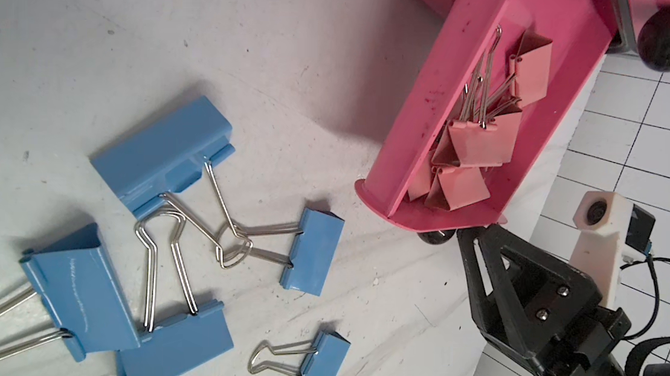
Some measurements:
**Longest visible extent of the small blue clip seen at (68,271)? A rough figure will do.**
It's about 50mm long.

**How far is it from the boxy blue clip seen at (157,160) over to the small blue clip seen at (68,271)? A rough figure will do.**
~51mm

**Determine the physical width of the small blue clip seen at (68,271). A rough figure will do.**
That'd be about 28mm.

